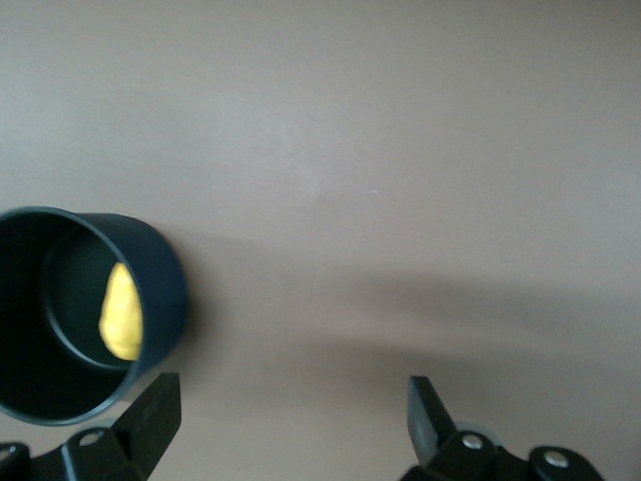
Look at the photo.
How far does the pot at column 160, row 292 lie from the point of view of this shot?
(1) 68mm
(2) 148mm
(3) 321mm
3
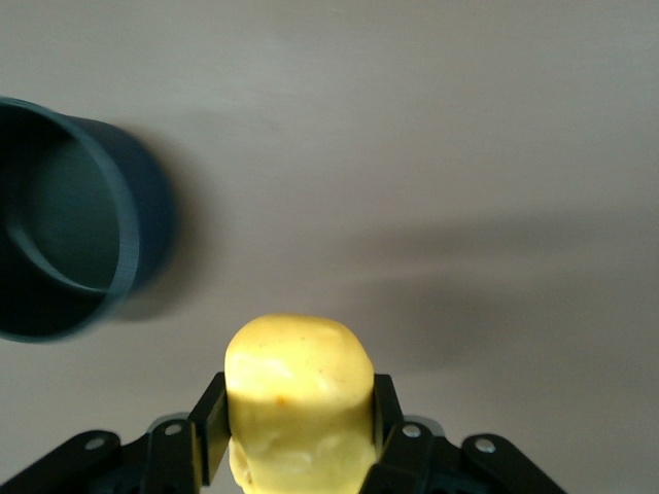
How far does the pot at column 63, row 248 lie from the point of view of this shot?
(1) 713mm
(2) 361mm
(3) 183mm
2
